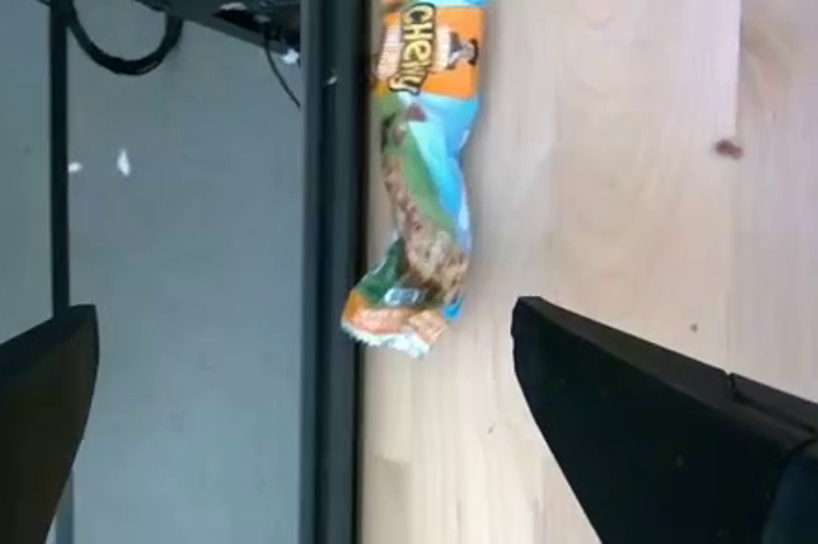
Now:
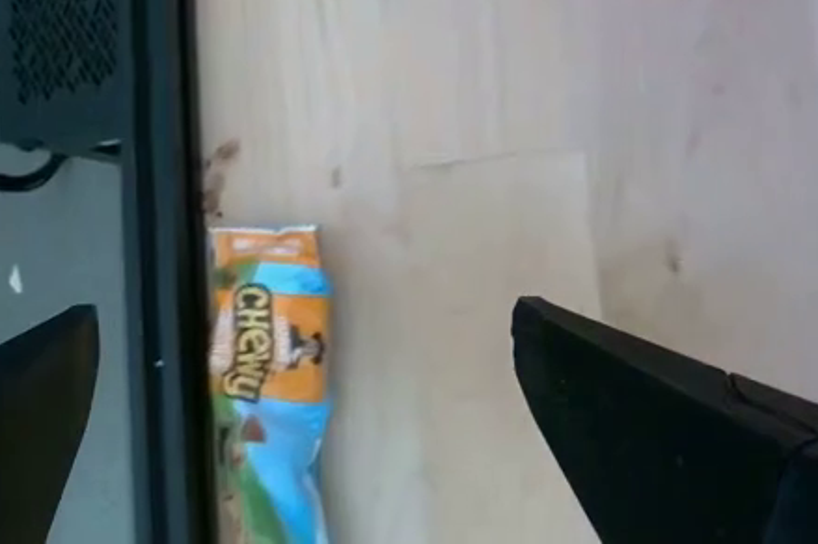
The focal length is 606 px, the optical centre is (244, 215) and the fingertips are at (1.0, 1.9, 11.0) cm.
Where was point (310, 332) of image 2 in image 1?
[468, 38]
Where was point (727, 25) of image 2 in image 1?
out of view
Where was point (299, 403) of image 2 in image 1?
[454, 98]
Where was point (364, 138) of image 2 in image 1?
out of view
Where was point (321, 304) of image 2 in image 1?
[479, 15]
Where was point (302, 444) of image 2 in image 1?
[453, 133]
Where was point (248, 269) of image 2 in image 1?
out of view
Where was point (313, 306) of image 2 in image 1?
[472, 16]
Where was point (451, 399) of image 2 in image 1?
[587, 100]
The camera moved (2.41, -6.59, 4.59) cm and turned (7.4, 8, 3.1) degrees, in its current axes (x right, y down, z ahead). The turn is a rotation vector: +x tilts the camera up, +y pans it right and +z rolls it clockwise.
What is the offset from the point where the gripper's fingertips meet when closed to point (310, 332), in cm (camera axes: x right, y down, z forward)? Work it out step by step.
In image 1: (468, 38)
Lens distortion: small
Corrected for the turn = (468, 38) rotated by (-7.4, -8, -3.1) degrees = (364, 117)
Parallax in y = 117 − 332 = -215 px
Pixels from centre = 117 − 215 = -98 px
Depth = (focal length × move down − pixels from centre × move ahead) / parallax = (606 × (-6.59) − (-98) × 4.59) / (-215) = (-3993.54 − (-449.82)) / (-215) = -3543.72 / (-215) = 16.5 cm
Right of the camera = (x − centre x) × depth / focal length = (310 − 244) × 16.5 / 606 = 1.8 cm
Down from the camera = (y − centre y) × depth / focal length = (332 − 215) × 16.5 / 606 = 3.2 cm
Offset = (right, down, depth) − fingertips = (1.8, 3.2, 16.5) − (1.0, 1.9, 11.0) = (0.8, 1.3, 5.5) cm
Between the fingers? no
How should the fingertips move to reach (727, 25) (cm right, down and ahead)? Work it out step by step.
In image 1: out of view, so can't triangulate
Estimated depth ≈ 14.0 cm
Right of the camera ≈ 11.3 cm
Down from the camera ≈ -4.5 cm
Offset = (right, down, depth) − fingertips = (11.3, -4.5, 14.0) − (1.0, 1.9, 11.0) = (10.3, -6.4, 3.0) cm
Between the fingers? no
